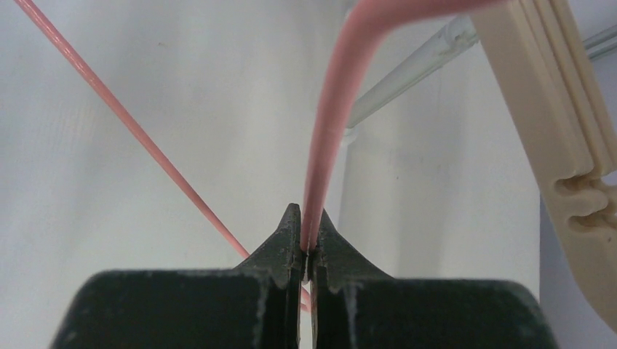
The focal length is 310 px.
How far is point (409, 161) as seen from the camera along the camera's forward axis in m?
0.491

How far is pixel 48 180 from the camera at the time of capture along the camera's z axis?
362 millimetres

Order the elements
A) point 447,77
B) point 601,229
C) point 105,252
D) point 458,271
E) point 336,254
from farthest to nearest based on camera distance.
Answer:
point 447,77, point 458,271, point 105,252, point 601,229, point 336,254

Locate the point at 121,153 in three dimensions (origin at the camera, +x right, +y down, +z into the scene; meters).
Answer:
(-0.235, -0.026, 0.386)

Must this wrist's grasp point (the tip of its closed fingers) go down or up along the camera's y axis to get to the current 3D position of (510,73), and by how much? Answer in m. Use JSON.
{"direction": "up", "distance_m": 0.054}

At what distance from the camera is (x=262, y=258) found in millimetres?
84

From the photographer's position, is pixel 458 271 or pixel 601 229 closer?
pixel 601 229

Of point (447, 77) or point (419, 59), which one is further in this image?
point (447, 77)

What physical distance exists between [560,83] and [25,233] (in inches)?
19.11

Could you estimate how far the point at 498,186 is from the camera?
1.744ft

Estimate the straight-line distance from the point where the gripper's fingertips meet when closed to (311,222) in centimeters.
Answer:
4.7

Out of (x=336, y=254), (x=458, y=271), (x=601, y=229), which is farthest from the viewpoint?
(x=458, y=271)

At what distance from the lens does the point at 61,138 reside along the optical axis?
37.1 cm

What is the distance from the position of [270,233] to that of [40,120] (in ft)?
1.006

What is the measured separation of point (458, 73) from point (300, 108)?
29.5 centimetres

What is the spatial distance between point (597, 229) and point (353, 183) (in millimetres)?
348

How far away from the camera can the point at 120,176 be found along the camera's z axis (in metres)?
0.382

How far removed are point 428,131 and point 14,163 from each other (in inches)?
21.83

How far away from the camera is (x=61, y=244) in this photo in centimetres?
35.7

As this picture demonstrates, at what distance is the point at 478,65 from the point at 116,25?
0.572 m

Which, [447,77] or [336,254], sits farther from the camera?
[447,77]

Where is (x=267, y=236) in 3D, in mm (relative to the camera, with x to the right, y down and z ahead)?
(-59, 83, 419)

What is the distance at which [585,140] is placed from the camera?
111 mm

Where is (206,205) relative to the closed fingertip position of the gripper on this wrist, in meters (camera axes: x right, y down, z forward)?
(-0.134, 0.023, 0.254)

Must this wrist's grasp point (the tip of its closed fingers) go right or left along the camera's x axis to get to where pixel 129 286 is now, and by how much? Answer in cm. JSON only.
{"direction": "left", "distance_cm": 1.7}

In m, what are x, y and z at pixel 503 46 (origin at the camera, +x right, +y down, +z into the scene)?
(0.070, -0.047, 0.113)

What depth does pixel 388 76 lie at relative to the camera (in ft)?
0.989
